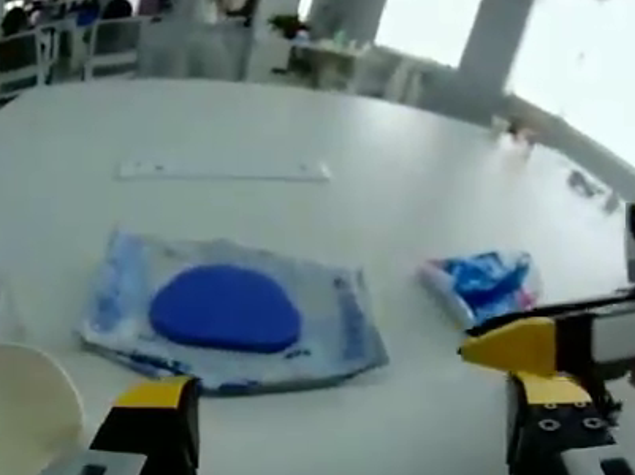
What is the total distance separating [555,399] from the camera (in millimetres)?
79

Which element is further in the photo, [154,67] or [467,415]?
[154,67]

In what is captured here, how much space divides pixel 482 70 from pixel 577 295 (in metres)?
2.743

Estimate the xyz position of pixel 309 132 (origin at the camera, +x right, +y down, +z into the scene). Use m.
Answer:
(-0.016, -0.198, 0.613)

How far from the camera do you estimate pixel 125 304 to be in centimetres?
21.3

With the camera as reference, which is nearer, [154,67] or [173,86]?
[173,86]

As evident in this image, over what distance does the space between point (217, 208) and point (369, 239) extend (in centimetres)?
16.9

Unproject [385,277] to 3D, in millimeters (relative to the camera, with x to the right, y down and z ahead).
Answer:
(65, 39, 318)

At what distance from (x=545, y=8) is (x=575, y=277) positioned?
8.621 ft

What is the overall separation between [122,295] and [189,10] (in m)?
2.514

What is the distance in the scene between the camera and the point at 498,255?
366 mm

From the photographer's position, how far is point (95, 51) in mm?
1734

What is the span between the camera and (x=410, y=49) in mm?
3195

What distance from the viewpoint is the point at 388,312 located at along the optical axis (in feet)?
0.919

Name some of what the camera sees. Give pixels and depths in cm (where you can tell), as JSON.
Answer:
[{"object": "white paper cup", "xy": [16, 415]}, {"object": "blue printed pouch", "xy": [485, 282], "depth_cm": 29.4}]

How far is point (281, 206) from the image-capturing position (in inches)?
15.04

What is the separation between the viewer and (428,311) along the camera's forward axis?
0.291 m

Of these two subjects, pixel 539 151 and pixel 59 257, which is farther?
pixel 539 151
